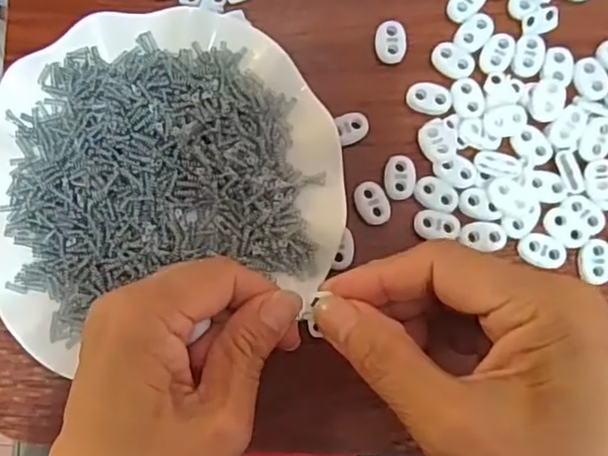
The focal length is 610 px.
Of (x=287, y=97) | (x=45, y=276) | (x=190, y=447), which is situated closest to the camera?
(x=190, y=447)

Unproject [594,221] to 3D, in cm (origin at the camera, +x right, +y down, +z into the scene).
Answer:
(14.0, -0.2, 33.4)

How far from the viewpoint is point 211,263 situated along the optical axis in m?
0.223

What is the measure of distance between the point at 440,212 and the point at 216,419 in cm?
17.5

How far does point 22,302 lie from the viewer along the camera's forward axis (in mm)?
280

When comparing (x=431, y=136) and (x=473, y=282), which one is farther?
(x=431, y=136)

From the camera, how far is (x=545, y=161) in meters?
0.337

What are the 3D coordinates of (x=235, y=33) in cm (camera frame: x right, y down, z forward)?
(-3.6, -9.9, 31.3)

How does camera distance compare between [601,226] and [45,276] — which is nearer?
[45,276]

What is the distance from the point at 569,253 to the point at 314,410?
5.87 inches

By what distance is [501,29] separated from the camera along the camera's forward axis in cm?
35.0

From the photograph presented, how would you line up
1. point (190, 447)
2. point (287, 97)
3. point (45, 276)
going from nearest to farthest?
point (190, 447) < point (45, 276) < point (287, 97)

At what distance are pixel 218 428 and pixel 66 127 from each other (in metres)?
0.180

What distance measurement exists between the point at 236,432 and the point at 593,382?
11.0 cm

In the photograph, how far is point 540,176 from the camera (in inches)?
13.16

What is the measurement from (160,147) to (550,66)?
0.205 metres

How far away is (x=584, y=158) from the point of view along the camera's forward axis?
340 mm

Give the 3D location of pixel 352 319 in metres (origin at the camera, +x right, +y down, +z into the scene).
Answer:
(0.016, 0.033, 0.226)

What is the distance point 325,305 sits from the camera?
0.233m

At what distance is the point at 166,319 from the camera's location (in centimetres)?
20.3

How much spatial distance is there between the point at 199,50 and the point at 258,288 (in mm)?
143

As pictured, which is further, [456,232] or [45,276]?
[456,232]

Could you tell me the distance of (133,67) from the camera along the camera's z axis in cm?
30.5
